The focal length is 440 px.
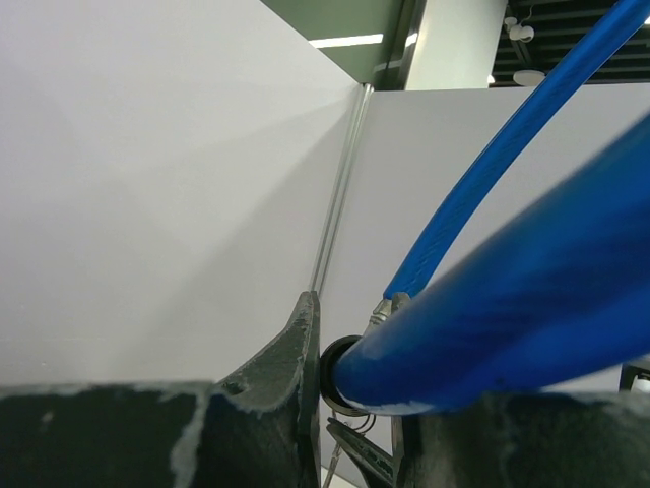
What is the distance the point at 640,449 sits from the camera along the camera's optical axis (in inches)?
1.17

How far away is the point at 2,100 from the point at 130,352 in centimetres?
43.9

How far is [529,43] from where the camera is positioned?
2440 mm

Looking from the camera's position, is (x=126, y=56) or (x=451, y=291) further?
(x=126, y=56)

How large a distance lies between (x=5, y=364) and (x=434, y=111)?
3.140 ft

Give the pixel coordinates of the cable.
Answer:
[580, 295]

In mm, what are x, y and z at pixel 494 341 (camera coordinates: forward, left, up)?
(61, -24, -14)

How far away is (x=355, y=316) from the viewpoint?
3.553 feet

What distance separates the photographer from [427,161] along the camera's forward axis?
103.6 cm

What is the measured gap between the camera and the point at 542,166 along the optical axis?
852 mm

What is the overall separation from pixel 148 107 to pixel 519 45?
2403 millimetres

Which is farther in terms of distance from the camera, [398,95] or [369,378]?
[398,95]

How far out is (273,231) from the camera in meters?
1.037

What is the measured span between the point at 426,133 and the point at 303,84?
0.314m

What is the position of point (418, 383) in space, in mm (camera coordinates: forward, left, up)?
(73, -16, -24)

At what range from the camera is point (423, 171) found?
1040 mm

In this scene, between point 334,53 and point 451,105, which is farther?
point 334,53

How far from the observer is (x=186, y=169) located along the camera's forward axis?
840 mm
